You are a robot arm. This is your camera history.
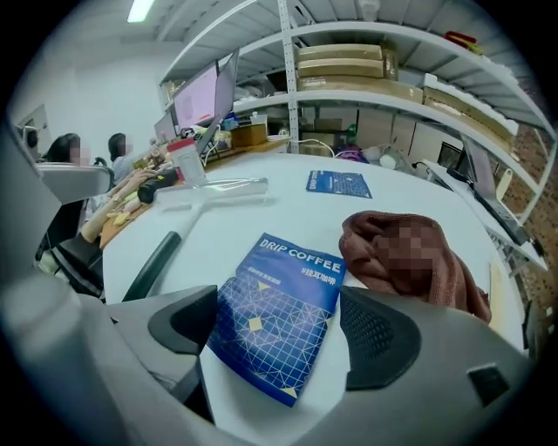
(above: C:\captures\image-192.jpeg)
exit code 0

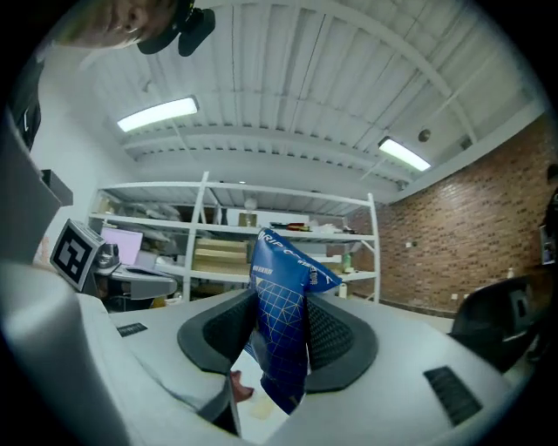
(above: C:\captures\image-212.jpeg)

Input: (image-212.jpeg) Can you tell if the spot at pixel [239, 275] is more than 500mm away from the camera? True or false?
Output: true
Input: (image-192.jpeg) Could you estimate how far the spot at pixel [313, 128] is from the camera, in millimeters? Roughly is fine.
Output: ~922mm
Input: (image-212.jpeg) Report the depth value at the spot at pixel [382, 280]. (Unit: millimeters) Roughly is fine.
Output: ~3300mm
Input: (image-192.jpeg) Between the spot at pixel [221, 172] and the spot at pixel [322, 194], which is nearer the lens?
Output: the spot at pixel [322, 194]
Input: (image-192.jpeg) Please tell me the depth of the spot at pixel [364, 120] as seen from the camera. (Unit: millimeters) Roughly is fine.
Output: ~1383mm
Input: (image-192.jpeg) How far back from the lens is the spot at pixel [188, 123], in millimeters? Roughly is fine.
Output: ~760mm
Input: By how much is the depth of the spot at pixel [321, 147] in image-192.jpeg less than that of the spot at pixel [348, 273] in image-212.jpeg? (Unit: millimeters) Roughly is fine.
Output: 706mm
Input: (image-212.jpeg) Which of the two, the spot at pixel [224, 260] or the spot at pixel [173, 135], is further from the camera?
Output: the spot at pixel [173, 135]
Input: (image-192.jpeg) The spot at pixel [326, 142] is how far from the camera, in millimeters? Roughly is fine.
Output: ~797mm
